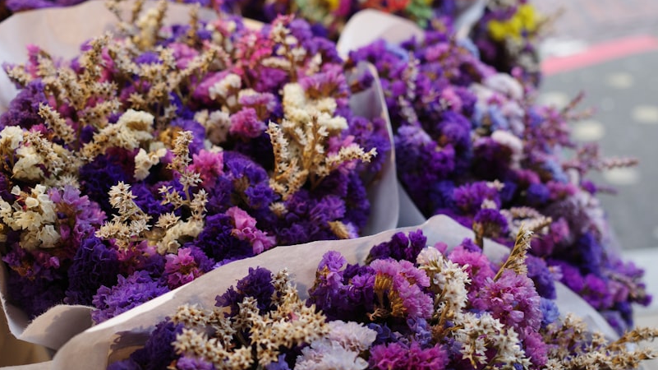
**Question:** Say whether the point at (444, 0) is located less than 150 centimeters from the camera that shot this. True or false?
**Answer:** True

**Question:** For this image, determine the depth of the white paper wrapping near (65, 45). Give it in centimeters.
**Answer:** 64.5 centimeters

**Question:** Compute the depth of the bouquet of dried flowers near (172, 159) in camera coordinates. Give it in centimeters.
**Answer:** 54.4 centimeters

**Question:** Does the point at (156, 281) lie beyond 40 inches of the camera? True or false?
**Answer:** False

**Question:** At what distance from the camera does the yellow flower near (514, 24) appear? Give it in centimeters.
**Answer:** 91.2 centimeters

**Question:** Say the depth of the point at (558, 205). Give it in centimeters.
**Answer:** 67.0 centimeters

